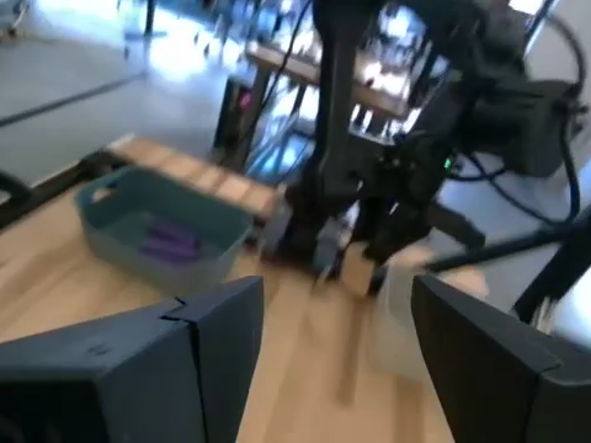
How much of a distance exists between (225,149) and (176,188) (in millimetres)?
2176

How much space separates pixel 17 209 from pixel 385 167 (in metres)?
0.48

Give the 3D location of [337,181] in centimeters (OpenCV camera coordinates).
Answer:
(6.0, -5.6, 56.1)

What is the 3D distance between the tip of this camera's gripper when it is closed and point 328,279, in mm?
522

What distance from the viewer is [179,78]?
360.3cm

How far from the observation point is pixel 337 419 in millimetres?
435

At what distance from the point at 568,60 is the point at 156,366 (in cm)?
473.1

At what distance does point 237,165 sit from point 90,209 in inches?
64.89

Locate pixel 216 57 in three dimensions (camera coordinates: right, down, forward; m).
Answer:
(-0.874, -1.809, 4.410)

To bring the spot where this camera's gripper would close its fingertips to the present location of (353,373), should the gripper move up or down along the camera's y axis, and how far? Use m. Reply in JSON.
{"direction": "down", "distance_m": 0.169}

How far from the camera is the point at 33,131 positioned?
2237 millimetres

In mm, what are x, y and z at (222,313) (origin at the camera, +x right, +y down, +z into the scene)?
(-15, 18, 79)

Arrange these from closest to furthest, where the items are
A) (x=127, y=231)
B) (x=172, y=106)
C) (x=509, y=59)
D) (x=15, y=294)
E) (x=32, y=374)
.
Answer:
1. (x=32, y=374)
2. (x=509, y=59)
3. (x=15, y=294)
4. (x=127, y=231)
5. (x=172, y=106)

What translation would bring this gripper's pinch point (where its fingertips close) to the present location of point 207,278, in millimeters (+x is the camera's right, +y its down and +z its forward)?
(-120, 50, 383)

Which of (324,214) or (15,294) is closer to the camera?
(15,294)

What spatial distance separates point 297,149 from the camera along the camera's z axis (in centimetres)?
272.6

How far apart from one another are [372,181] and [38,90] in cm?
295.1

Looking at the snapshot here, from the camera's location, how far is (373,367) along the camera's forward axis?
1.670ft

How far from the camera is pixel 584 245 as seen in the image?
0.51 metres

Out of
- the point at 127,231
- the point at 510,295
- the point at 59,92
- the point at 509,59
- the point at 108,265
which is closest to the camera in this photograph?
the point at 509,59

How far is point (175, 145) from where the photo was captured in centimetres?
259.7

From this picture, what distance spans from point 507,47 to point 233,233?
396 millimetres

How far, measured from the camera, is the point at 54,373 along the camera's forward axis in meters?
0.04

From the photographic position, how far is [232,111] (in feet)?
8.42

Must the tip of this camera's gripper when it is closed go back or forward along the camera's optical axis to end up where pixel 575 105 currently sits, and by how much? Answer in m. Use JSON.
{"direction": "forward", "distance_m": 0.203}

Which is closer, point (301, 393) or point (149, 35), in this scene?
point (301, 393)

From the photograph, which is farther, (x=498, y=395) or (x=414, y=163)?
(x=414, y=163)
